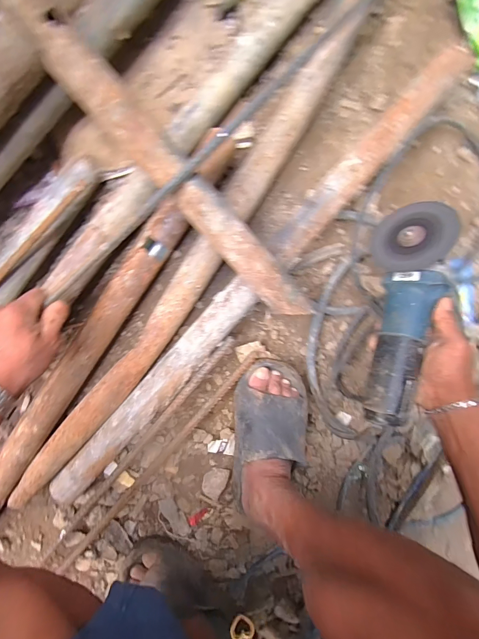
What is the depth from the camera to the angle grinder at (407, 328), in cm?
42.8
